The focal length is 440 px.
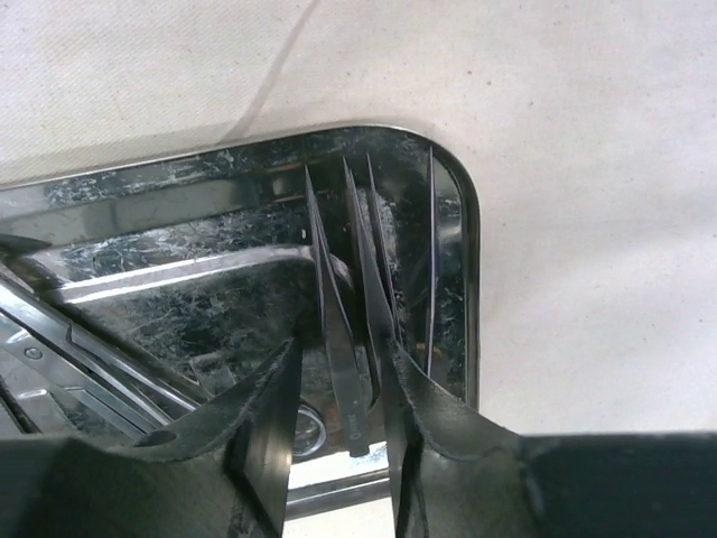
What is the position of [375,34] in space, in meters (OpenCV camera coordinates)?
(0.002, -0.059, 0.107)

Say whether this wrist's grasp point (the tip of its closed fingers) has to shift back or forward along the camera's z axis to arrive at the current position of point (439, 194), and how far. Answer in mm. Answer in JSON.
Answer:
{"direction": "back", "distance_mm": 20}

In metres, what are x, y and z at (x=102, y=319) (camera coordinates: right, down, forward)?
(-0.083, 0.015, 0.136)

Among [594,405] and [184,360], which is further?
[594,405]

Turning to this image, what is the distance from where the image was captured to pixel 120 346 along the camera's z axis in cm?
14.2

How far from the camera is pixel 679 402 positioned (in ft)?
0.696

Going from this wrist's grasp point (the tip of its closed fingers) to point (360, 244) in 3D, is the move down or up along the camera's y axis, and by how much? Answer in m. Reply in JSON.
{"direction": "up", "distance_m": 0.033}

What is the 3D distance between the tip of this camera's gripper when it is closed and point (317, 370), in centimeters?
1.9

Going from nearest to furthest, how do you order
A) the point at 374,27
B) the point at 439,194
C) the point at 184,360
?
the point at 374,27, the point at 439,194, the point at 184,360

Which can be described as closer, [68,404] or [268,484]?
[268,484]

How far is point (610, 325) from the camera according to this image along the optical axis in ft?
0.577

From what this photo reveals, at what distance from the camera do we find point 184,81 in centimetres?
10.5

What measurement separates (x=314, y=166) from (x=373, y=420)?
4.27 inches

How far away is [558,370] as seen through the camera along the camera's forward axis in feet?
0.607

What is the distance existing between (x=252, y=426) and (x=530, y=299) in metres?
0.117

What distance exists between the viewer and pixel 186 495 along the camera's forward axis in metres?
0.048

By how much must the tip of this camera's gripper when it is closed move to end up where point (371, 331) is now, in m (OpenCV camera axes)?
(0.010, -0.005, -0.001)

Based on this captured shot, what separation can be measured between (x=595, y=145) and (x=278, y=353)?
114mm

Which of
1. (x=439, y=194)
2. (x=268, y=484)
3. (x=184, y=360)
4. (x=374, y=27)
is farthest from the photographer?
(x=184, y=360)

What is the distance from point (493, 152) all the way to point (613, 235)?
0.059 metres

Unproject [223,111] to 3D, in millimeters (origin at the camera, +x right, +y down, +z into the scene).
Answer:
(-36, -41, 110)

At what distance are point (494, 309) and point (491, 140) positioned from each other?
63 mm

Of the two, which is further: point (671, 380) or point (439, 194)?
point (671, 380)

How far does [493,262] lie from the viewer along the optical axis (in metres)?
0.149

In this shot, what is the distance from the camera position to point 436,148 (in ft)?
0.399

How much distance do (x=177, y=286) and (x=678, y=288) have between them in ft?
0.609

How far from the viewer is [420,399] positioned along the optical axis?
0.092m
